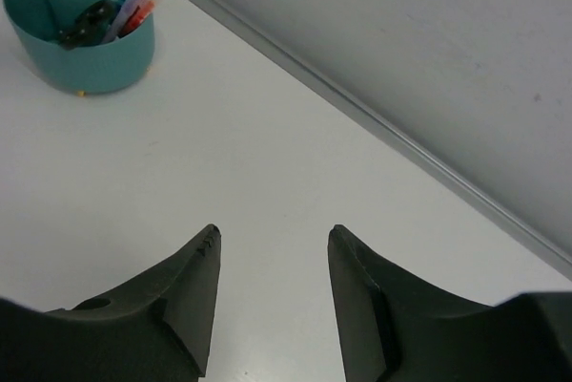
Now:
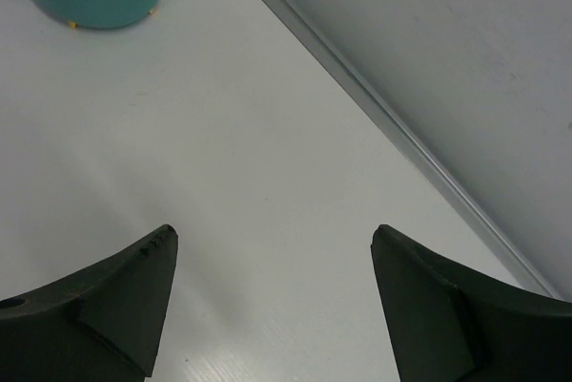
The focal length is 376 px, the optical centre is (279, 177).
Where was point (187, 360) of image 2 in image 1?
[245, 374]
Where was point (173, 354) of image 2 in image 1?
[232, 371]
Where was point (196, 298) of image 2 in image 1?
[241, 316]
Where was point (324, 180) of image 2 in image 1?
[332, 189]
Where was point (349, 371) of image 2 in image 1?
hidden
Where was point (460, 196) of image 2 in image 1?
[455, 179]
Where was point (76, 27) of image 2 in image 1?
[84, 95]
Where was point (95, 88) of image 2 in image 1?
[112, 146]
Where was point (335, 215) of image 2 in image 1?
[348, 218]
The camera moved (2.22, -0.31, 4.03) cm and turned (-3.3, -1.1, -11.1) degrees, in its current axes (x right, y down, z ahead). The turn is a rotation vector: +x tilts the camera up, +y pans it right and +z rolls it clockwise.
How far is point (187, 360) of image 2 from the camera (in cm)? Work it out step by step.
Match in image 1: (245, 374)
Lens distortion: small
With the camera's turn undone = (245, 374) rotated by (3.3, 1.1, 11.1) degrees = (219, 338)
Parallax in x = 219 - 187 = 32 px
Pixels from centre = 219 - 279 = -60 px
Depth = (focal length · move right - pixels from centre · move ahead) / parallax = (376 · 2.22 - (-60) · 4.03) / 32 = (834.72 - (-241.8)) / 32 = 1076.52 / 32 = 33.6 cm
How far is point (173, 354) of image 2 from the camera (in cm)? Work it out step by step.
Match in image 1: (232, 371)
Lens distortion: small
With the camera's turn undone = (232, 371) rotated by (3.3, 1.1, 11.1) degrees = (207, 332)
Parallax in x = 207 - 173 = 34 px
Pixels from centre = 207 - 279 = -72 px
Depth = (focal length · move right - pixels from centre · move ahead) / parallax = (376 · 2.22 - (-72) · 4.03) / 34 = (834.72 - (-290.16)) / 34 = 1124.88 / 34 = 33.1 cm
